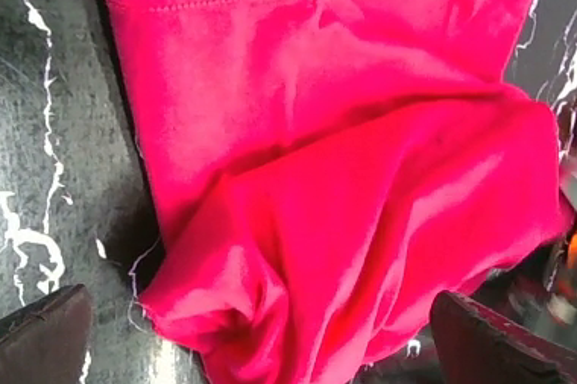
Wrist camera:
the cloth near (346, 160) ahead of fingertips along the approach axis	0.111 m
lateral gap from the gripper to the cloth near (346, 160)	0.036 m right
